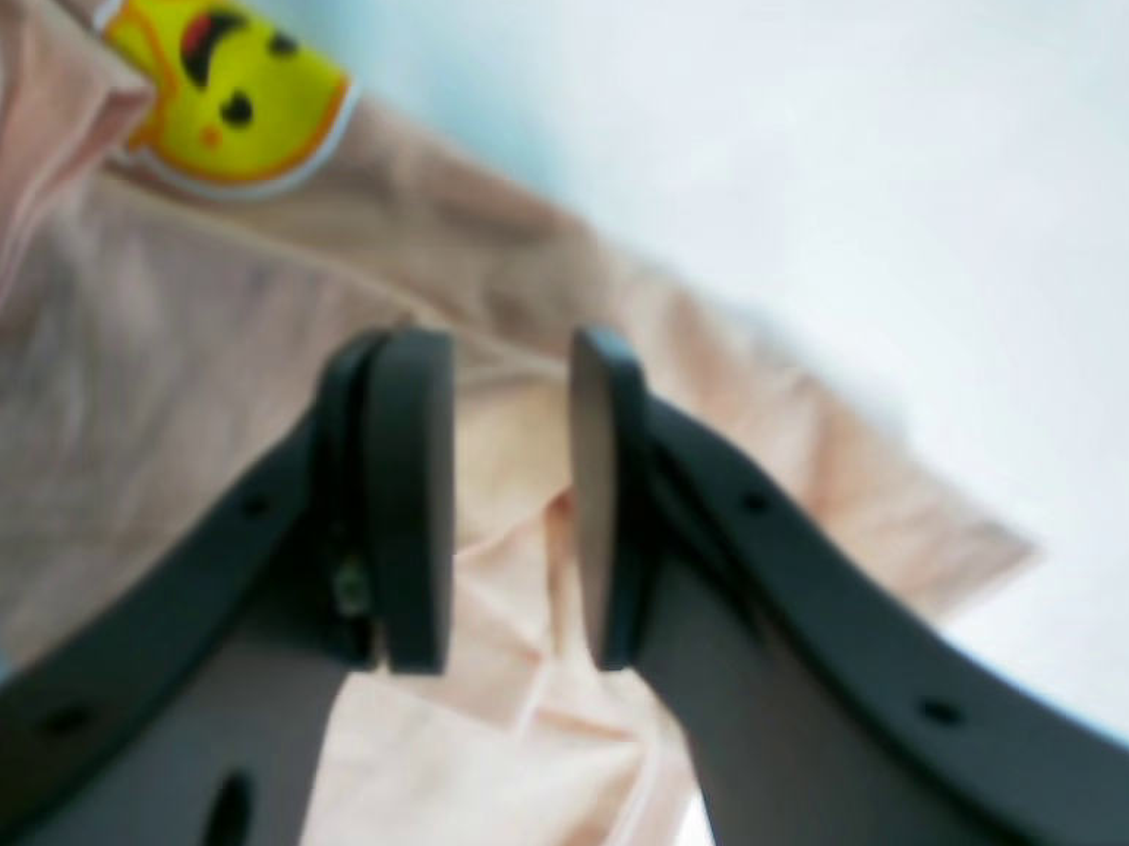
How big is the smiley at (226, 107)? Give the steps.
Physical size ≈ 6.8 cm
Edges: (100, 28), (315, 162)
Size in the image = √((315 - 100)² + (162 - 28)²) = 253 px
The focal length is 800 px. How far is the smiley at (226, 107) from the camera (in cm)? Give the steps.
Distance = focal length · physical size / size in the image = 800 · 6.8 / 253 = 21.5 cm
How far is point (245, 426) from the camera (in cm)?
21.9
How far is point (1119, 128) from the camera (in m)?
0.208
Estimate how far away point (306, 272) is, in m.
0.219
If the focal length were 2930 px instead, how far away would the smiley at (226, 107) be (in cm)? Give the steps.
Distance = focal length · physical size / size in the image = 2930 · 6.8 / 253 = 78.8 cm
